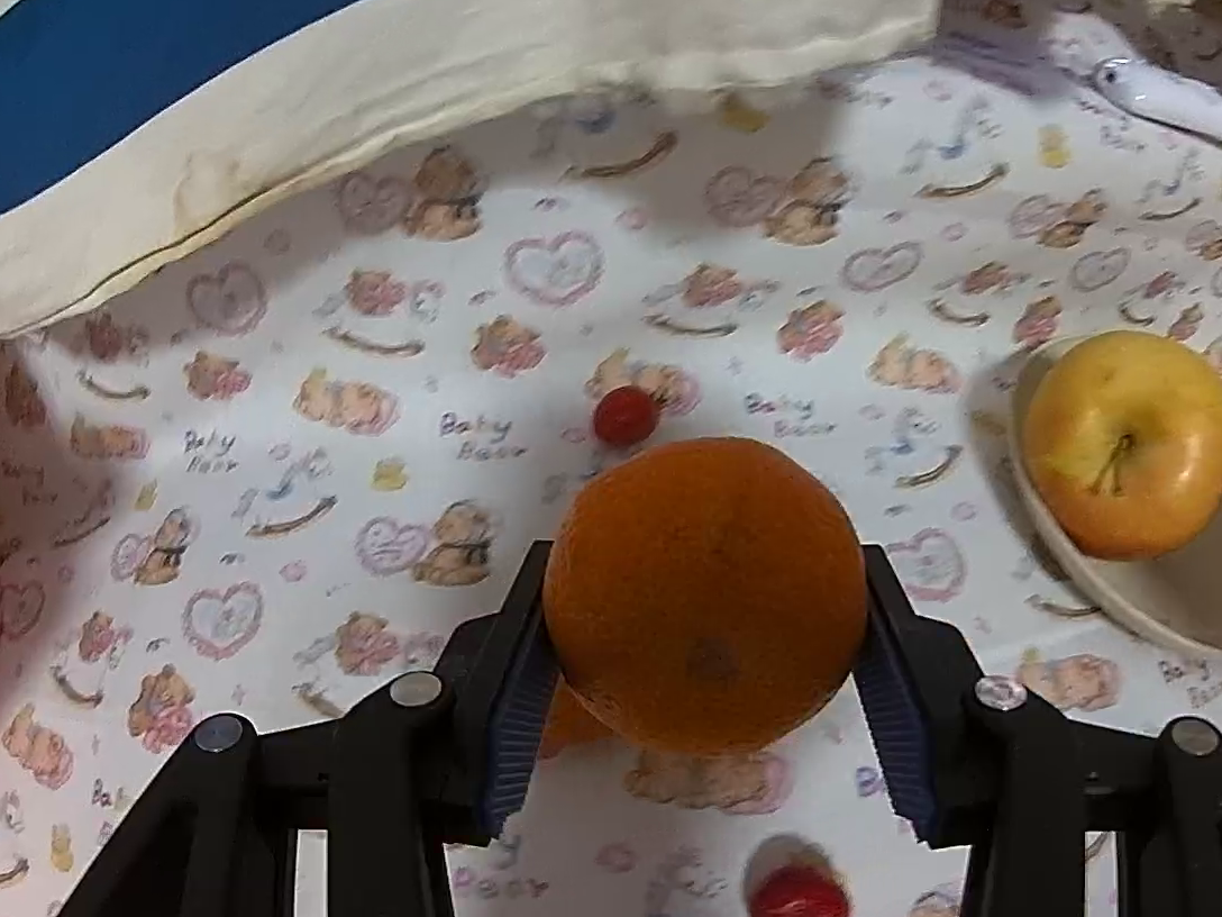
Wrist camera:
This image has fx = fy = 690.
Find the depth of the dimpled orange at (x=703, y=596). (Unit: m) That's 0.091 m.
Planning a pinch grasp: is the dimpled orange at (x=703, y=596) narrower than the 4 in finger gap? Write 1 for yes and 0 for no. 1
